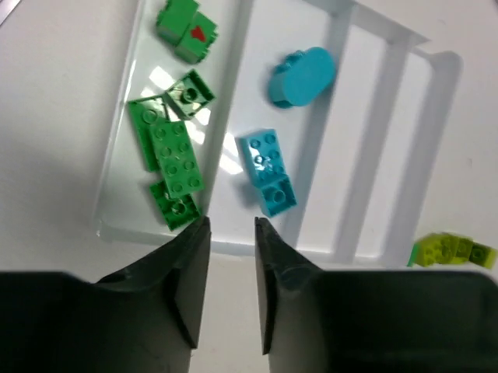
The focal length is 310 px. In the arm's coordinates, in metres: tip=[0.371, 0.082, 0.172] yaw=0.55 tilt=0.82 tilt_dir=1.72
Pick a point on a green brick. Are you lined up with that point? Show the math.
Green brick: at (189, 95)
Where the gripper would land if it went straight down: (183, 189)
Offset right in the image ≈ 0.010 m
Offset up in the image ≈ 0.082 m
Image right, in the arm's axes = (cos(yaw), sin(yaw)) = (cos(0.55), sin(0.55)) = (0.853, 0.523)
Image up, in the arm's axes = (-sin(yaw), cos(yaw)) = (-0.523, 0.853)
Move = offset right × image right + offset up × image up = 0.010 × (0.853, 0.523) + 0.082 × (-0.523, 0.853) = (-0.034, 0.075) m
Goal = tip + move = (0.371, 0.082) + (-0.034, 0.075) = (0.337, 0.157) m
Length of the move = √((-0.034)² + 0.075²) = 0.082 m
Lined up (within 0.02 m)? 0.082 ≥ 0.02, so no
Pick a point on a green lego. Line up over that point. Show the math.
Green lego: at (172, 144)
Where the gripper would land if it went straight down: (183, 189)
Offset right in the image ≈ -0.008 m
Offset up in the image ≈ 0.039 m
Image right, in the arm's axes = (cos(yaw), sin(yaw)) = (cos(0.55), sin(0.55)) = (0.853, 0.523)
Image up, in the arm's axes = (-sin(yaw), cos(yaw)) = (-0.523, 0.853)
Move = offset right × image right + offset up × image up = -0.008 × (0.853, 0.523) + 0.039 × (-0.523, 0.853) = (-0.027, 0.029) m
Goal = tip + move = (0.371, 0.082) + (-0.027, 0.029) = (0.344, 0.111) m
Length of the move = √((-0.027)² + 0.029²) = 0.040 m
Already lined up (within 0.02 m)? 0.040 ≥ 0.02, so no
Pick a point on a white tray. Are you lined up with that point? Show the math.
White tray: at (359, 149)
Where the gripper would land if it went straight down: (183, 189)
Offset right in the image ≈ 0.212 m
Offset up in the image ≈ 0.032 m
Image right, in the arm's axes = (cos(yaw), sin(yaw)) = (cos(0.55), sin(0.55)) = (0.853, 0.523)
Image up, in the arm's axes = (-sin(yaw), cos(yaw)) = (-0.523, 0.853)
Move = offset right × image right + offset up × image up = 0.212 × (0.853, 0.523) + 0.032 × (-0.523, 0.853) = (0.164, 0.138) m
Goal = tip + move = (0.371, 0.082) + (0.164, 0.138) = (0.535, 0.220) m
Length of the move = √(0.164² + 0.138²) = 0.214 m
Lined up (within 0.02 m)? 0.214 ≥ 0.02, so no
